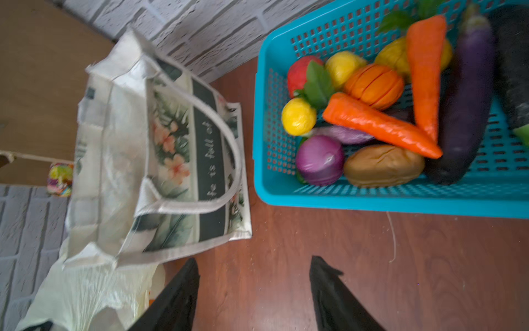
**Of the left or right border of the picture, which does the cream canvas tote at [129, 143] sit nearer to?
A) right
B) left**
B

**Towing the eggplant at [463, 114] and the cream canvas tote at [129, 143] away from the lens together, is the cream canvas tote at [129, 143] the trailing one?
A) no
B) yes**
A

**Would at least one of these be false in the camera view: 'the cream canvas tote at [129, 143] is left of the gripper', 'the gripper is right of the cream canvas tote at [129, 143]'?
A) yes
B) no**
B

**In the camera's view, which direction should the gripper travel to reach the eggplant at [463, 114], right or left?
A) right
B) left**
A

**With columns numbered from the left edge, is the column shift that would bring the eggplant at [463, 114] to the centre negative or positive?
A) negative
B) positive**
A

